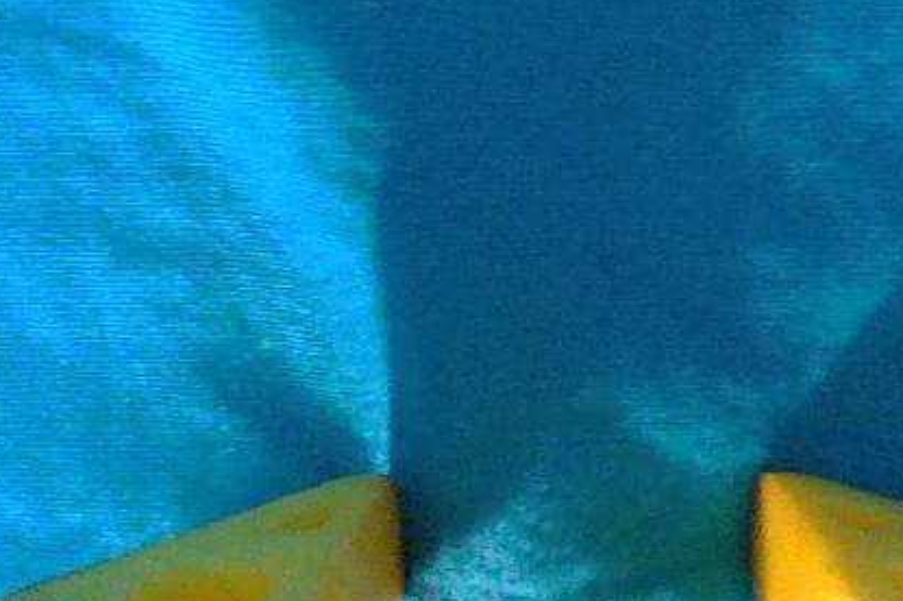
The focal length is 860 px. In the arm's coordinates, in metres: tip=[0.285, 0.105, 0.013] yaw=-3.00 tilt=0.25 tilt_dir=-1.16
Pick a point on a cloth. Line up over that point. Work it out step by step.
Cloth: pixel (584, 107)
Going straight down, the gripper lands at: (577, 519)
Error right in the picture ≈ 0.001 m
Error up in the picture ≈ 0.045 m
Picture right, in the arm's axes = (cos(yaw), sin(yaw)) = (cos(-3.00), sin(-3.00)) = (-0.990, -0.141)
Picture up, in the arm's axes = (-sin(yaw), cos(yaw)) = (0.141, -0.990)
Move = error right × picture right + error up × picture up = 0.001 × (-0.990, -0.141) + 0.045 × (0.141, -0.990) = (0.005, -0.045) m
Goal = tip + move = (0.285, 0.105) + (0.005, -0.045) = (0.290, 0.060) m
Distance to move = √(0.005² + (-0.045)²) = 0.045 m
Lined up to begin with (within 0.02 m)? 0.045 ≥ 0.02, so no
